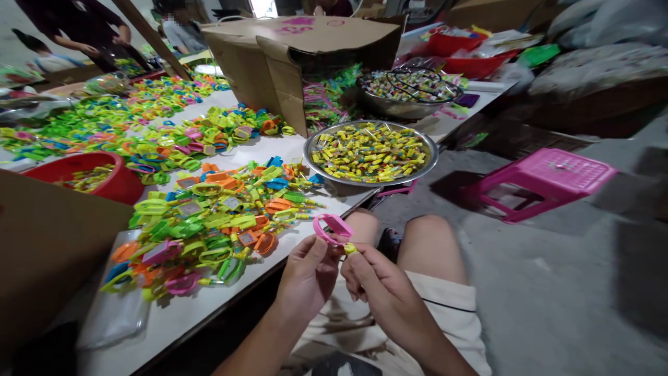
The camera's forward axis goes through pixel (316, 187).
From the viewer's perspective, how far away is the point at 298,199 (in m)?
0.408

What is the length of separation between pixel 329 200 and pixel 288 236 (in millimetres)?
157

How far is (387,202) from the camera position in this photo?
1.021 metres

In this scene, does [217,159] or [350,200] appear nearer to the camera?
[350,200]

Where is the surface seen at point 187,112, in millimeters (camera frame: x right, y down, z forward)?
(-737, -569, 932)

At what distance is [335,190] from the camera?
0.461 metres

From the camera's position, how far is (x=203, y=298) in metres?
0.325

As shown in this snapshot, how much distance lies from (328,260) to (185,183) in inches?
16.87

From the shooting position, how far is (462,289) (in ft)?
0.974

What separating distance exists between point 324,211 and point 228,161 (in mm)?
443

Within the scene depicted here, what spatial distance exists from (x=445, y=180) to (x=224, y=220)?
4.380 feet

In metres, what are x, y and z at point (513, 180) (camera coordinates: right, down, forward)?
(0.928, -0.046, 0.765)

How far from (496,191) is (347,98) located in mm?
1224

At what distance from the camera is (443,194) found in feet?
3.475

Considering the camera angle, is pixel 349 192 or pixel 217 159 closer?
pixel 349 192

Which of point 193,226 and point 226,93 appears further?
point 226,93

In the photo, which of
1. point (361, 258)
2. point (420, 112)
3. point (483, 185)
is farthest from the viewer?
point (483, 185)

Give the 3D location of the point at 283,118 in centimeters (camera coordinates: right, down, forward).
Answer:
(-13.4, -37.7, 66.6)

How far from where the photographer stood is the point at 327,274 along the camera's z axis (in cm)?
23.9

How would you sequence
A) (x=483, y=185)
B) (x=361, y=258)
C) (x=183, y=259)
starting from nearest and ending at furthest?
(x=361, y=258), (x=183, y=259), (x=483, y=185)

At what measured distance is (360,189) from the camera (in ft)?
1.490

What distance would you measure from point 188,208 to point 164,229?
0.062m

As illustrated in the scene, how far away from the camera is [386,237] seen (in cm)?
87.3
